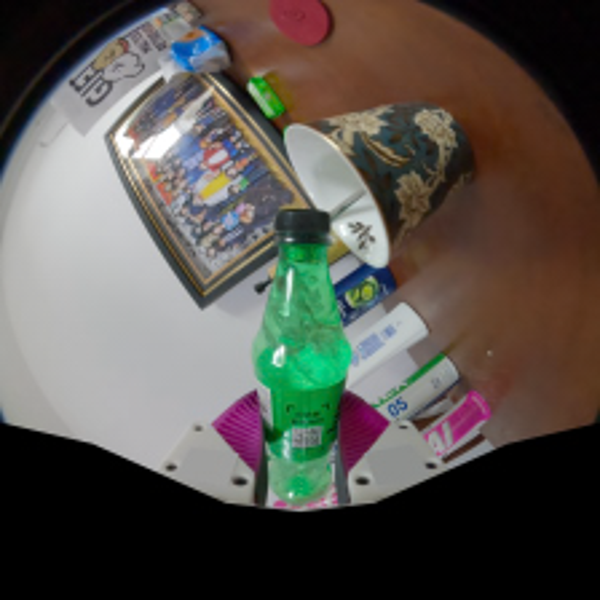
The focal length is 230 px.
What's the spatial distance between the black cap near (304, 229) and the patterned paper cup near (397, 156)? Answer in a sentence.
The black cap near (304, 229) and the patterned paper cup near (397, 156) sit about 0.053 m from each other.
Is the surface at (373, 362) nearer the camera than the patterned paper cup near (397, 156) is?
No.
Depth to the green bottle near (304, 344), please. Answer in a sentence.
Relative to the camera, the green bottle near (304, 344) sits at a depth of 0.094 m.
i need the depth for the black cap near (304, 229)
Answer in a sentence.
In this image, the depth of the black cap near (304, 229) is roughly 0.090 m.
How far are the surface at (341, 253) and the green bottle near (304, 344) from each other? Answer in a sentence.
The 3D distance between the surface at (341, 253) and the green bottle near (304, 344) comes to 0.307 m.
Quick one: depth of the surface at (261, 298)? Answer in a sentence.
Looking through the camera, the surface at (261, 298) is about 0.552 m away.
